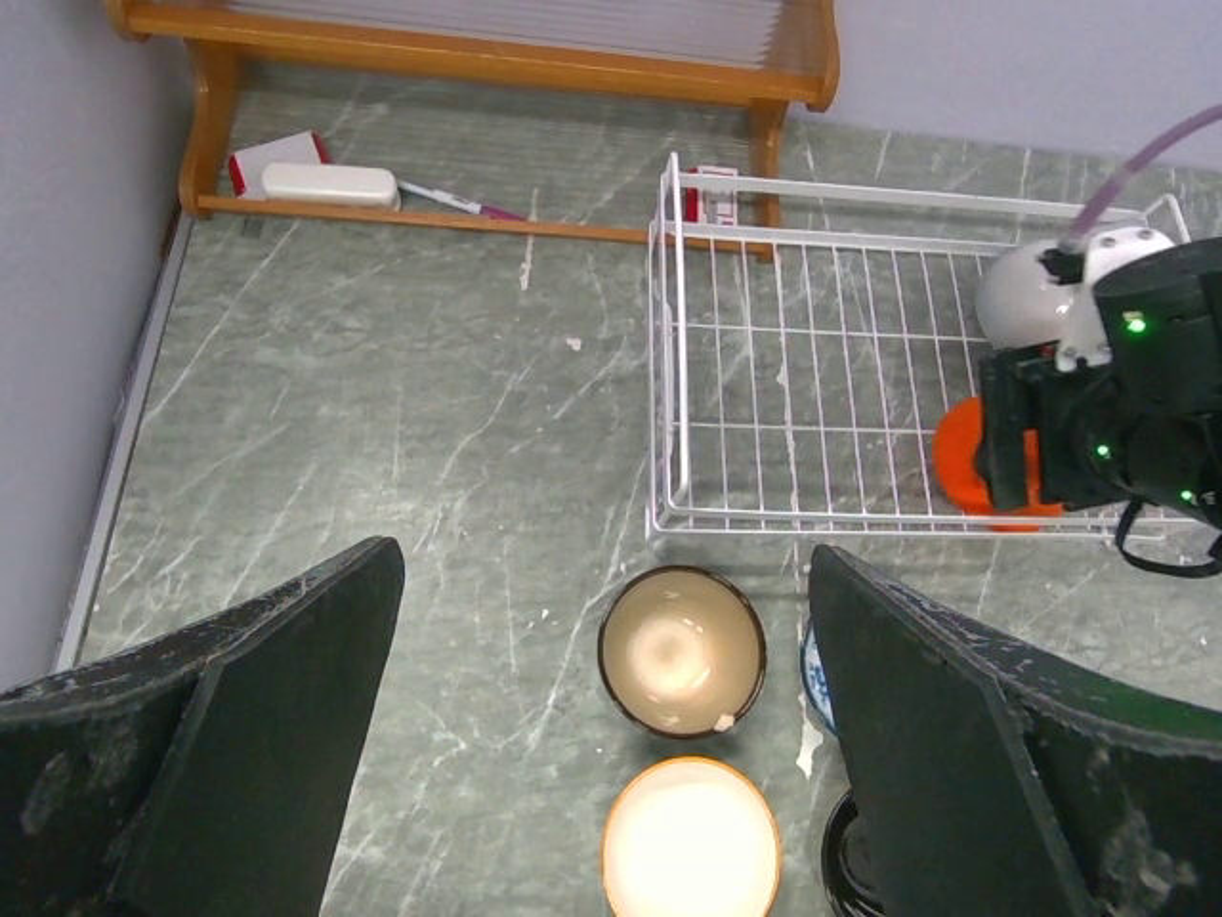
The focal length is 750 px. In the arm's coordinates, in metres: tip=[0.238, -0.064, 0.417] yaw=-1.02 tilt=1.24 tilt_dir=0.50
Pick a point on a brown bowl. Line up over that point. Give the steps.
Brown bowl: at (680, 635)
Spot straight below the gripper: (533, 696)
Gap right in the picture ≈ 0.104 m
Gap up in the picture ≈ 0.044 m
Picture right, in the arm's axes = (cos(yaw), sin(yaw)) = (cos(-1.02), sin(-1.02)) = (0.523, -0.852)
Picture up, in the arm's axes = (-sin(yaw), cos(yaw)) = (0.852, 0.523)
Move = gap right × picture right + gap up × picture up = 0.104 × (0.523, -0.852) + 0.044 × (0.852, 0.523) = (0.092, -0.066) m
Goal = tip + move = (0.238, -0.064) + (0.092, -0.066) = (0.330, -0.130) m
Length of the move = √(0.092² + (-0.066)²) = 0.113 m
Lined up before the move (within 0.02 m)? 0.113 ≥ 0.02, so no
